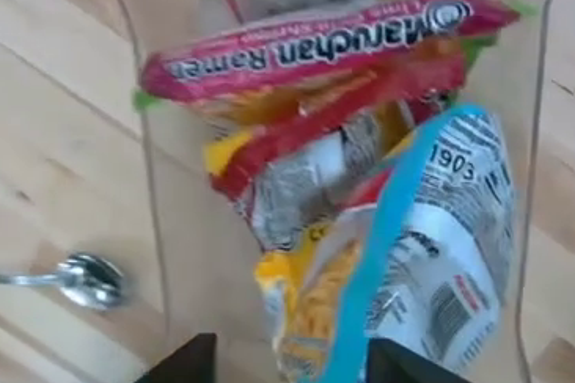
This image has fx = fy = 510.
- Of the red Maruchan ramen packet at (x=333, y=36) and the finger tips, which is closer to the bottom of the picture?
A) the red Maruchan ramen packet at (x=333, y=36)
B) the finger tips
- B) the finger tips
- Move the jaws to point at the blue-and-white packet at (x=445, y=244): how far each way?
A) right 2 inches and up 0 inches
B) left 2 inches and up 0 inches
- A) right 2 inches and up 0 inches
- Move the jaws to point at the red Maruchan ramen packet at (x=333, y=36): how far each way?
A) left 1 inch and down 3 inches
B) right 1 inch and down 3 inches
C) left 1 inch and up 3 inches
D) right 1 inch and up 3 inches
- D) right 1 inch and up 3 inches
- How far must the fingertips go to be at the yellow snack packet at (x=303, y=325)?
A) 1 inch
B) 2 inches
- B) 2 inches
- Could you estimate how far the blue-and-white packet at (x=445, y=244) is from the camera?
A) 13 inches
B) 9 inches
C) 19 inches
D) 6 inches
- D) 6 inches
